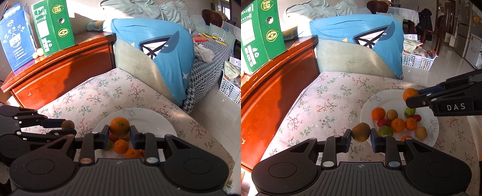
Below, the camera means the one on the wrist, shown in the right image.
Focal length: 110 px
Does the brownish fruit near (361,132) appear deeper in the image than the white plate near (432,128)? Reply YES or NO.
=> NO
Depth reading at the surface at (311,25)?
=> 30.7 cm
I want to know how far the surface at (412,24) is from the camera.
=> 174.3 cm
Need to know if the surface at (340,19) is further from the camera than the surface at (271,126). Reply YES or NO.
=> YES
